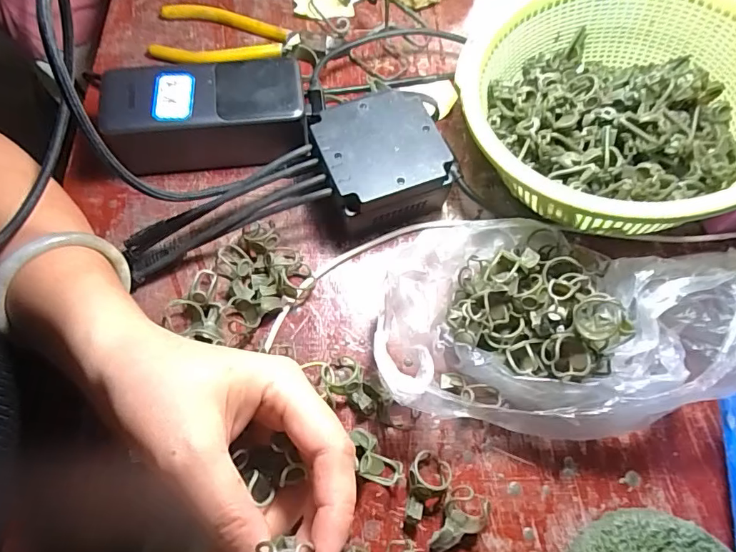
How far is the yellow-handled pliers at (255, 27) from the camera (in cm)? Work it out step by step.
Opposite edges: (149, 45), (335, 45)
True size parallel to the image plane ≈ 14.9 cm
Size in pixels = 335 − 149 = 186 px
Focal length ≈ 480 px
Distance from the camera = focal length × true size ÷ size in pixels = 480 × 14.9 ÷ 186 = 38.5 cm
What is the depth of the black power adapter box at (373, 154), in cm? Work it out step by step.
Opposite edges: (361, 96), (409, 220)
True size parallel to the image plane ≈ 9.1 cm
Size in pixels = √((409 − 361)² + (220 − 96)²) = 133 px
Distance from the camera = focal length × true size ÷ size in pixels = 480 × 9.1 ÷ 133 = 32.8 cm
